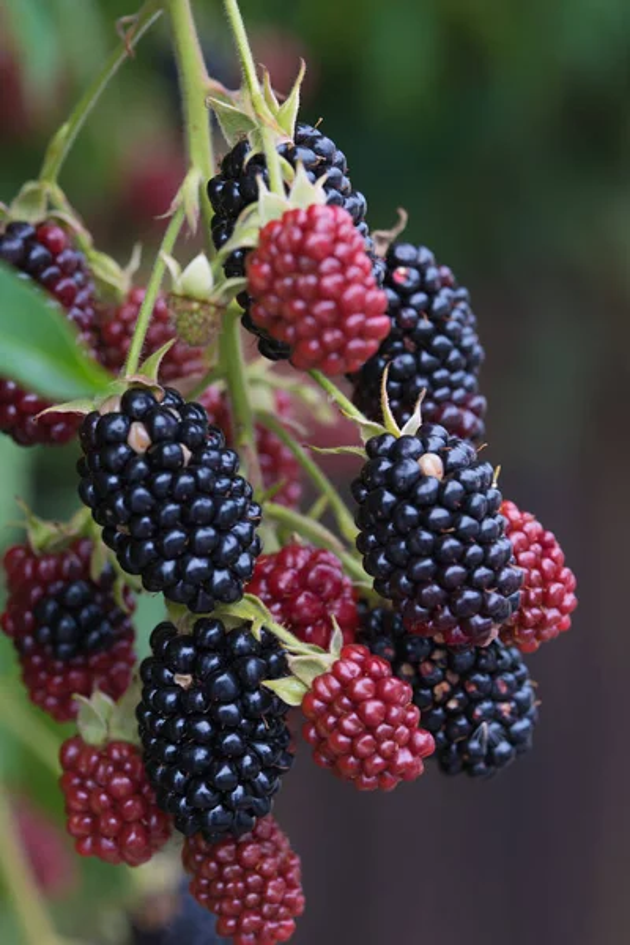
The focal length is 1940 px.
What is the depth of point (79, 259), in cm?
26.1
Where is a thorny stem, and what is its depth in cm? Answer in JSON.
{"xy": [153, 290], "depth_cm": 22.9}
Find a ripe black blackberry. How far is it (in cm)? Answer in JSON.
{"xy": [246, 192], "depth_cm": 22.3}
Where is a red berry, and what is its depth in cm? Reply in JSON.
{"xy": [317, 290], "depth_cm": 21.2}
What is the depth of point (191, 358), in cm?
26.5
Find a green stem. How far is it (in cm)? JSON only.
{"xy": [238, 392], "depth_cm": 25.1}
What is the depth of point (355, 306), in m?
0.213
